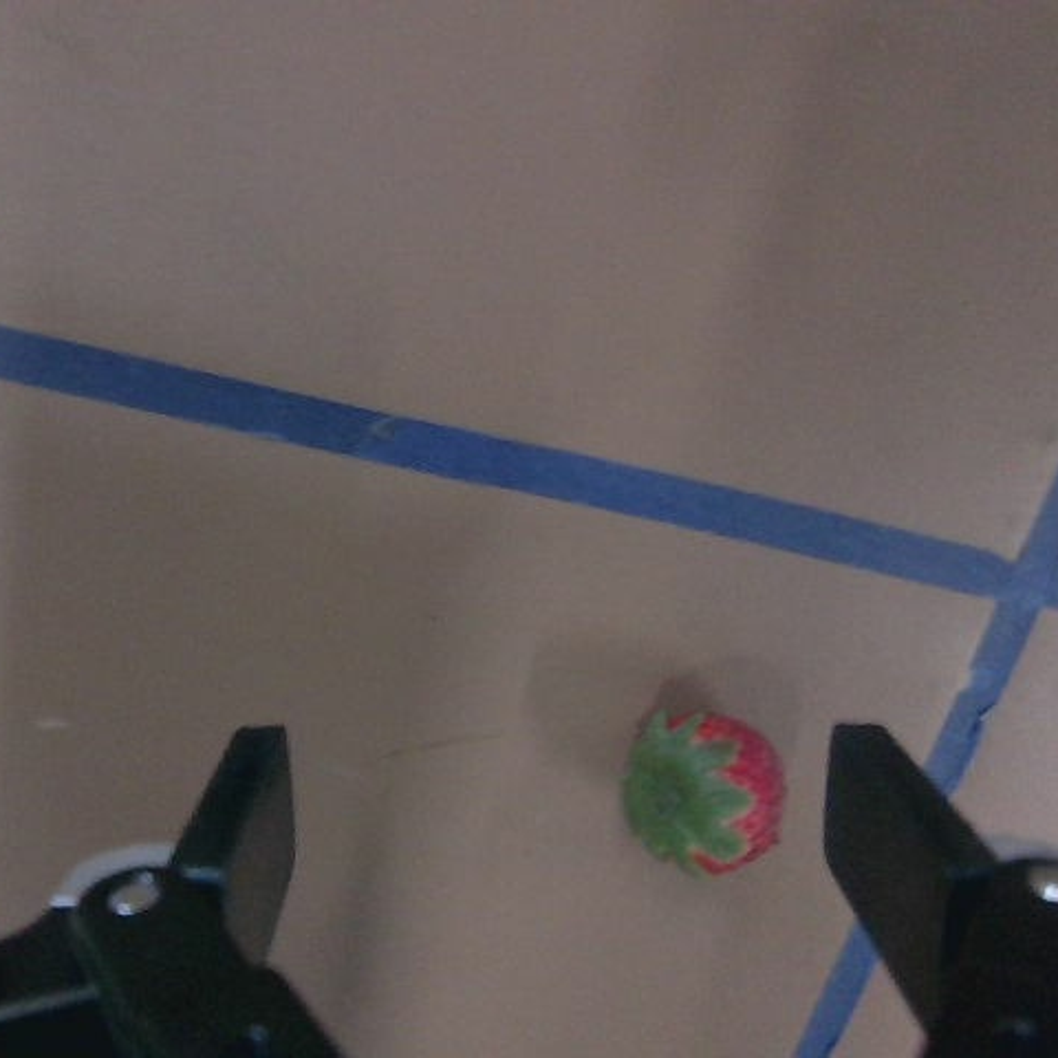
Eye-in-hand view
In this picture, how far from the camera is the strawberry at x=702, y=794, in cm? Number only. 19.3
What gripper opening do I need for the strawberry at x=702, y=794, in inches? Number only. 1.2
